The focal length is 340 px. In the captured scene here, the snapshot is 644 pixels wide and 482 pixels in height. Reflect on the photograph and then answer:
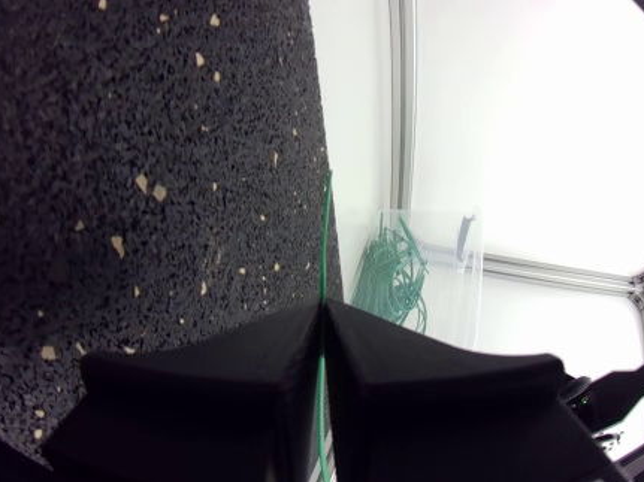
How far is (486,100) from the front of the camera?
0.514m

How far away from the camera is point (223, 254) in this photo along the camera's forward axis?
0.475ft

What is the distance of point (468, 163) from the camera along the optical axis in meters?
0.621

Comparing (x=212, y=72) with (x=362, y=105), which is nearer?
(x=212, y=72)

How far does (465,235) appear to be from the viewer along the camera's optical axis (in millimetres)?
490

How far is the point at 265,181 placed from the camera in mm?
168

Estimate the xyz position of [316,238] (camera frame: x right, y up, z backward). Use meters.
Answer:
(-0.004, 0.002, -0.256)

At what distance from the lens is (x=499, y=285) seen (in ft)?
2.482

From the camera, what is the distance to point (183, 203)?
11.3 centimetres

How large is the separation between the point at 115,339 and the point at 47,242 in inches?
1.63

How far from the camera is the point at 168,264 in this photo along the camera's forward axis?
0.111 meters

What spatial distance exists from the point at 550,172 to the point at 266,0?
25.45 inches

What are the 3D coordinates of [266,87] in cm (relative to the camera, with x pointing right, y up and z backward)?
(-2.7, 7.3, -14.9)

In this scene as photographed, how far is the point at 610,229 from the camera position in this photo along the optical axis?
57.5 cm

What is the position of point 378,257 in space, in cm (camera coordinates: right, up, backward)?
(8.4, -2.5, -50.1)

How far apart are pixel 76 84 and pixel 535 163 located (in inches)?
27.51

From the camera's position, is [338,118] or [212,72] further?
[338,118]

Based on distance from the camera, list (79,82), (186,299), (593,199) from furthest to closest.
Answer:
(593,199)
(186,299)
(79,82)

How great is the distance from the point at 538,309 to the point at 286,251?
2.456 feet

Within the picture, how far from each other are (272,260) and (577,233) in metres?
0.755

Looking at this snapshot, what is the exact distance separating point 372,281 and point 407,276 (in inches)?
1.91

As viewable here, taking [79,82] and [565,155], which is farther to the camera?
[565,155]

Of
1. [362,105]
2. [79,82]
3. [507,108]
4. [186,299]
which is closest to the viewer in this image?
[79,82]
